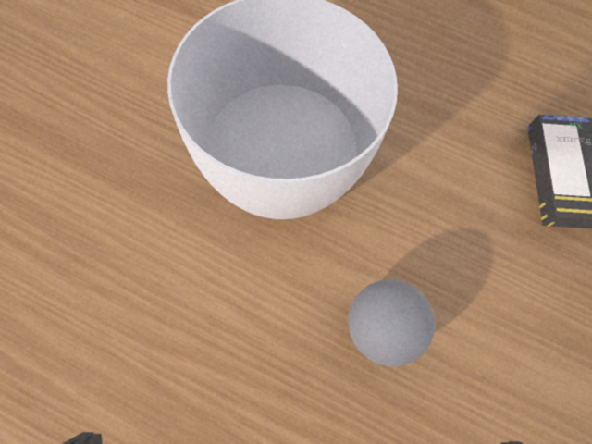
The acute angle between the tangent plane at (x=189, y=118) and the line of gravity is 7°.
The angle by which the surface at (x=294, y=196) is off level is 88°.
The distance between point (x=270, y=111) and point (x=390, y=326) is 146 mm.
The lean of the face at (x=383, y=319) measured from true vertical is 67°.
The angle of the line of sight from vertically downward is 21°.
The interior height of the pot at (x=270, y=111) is 60 mm.
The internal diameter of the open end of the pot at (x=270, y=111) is 101 mm.
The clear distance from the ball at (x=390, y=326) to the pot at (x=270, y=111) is 45 mm.
